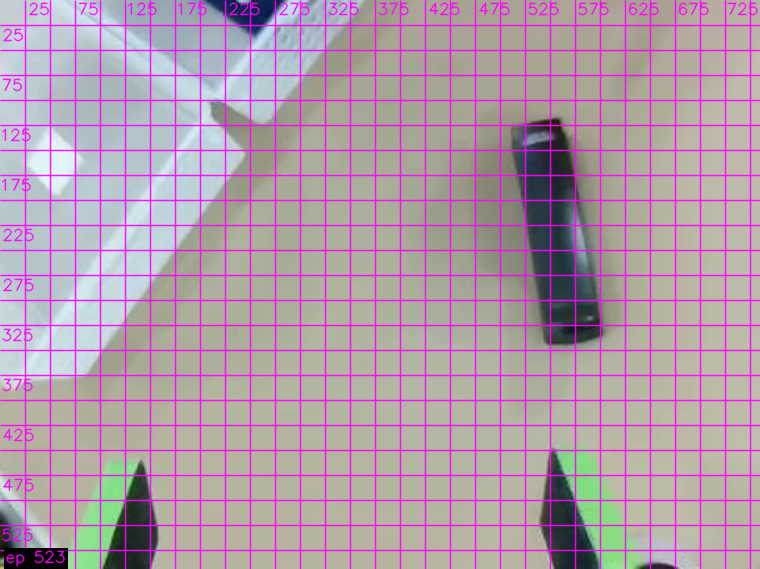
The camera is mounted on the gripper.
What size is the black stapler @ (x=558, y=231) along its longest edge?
0.122 metres.
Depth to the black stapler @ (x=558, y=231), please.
0.363 metres.
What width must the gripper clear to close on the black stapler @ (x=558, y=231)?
0.031 metres.
